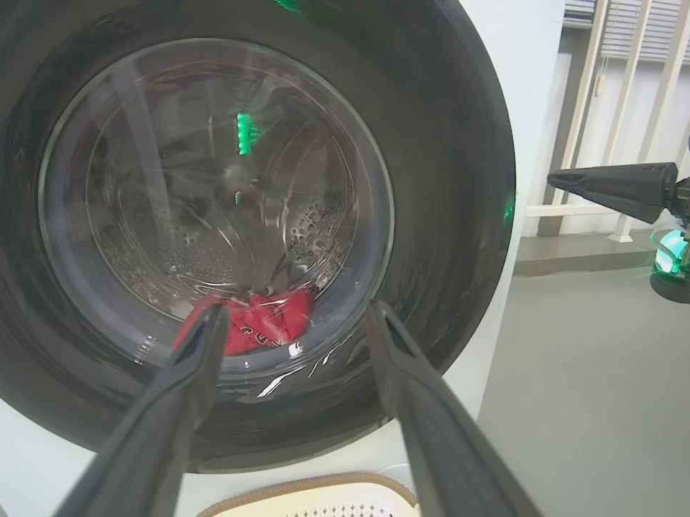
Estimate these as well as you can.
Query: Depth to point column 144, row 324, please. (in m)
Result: 0.352 metres
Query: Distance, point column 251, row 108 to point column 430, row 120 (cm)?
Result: 14.6 centimetres
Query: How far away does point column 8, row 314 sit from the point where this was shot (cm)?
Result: 25.7 centimetres
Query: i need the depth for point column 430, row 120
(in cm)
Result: 28.1 centimetres
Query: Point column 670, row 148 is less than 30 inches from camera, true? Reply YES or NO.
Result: NO
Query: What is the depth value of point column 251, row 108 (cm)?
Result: 29.7 centimetres
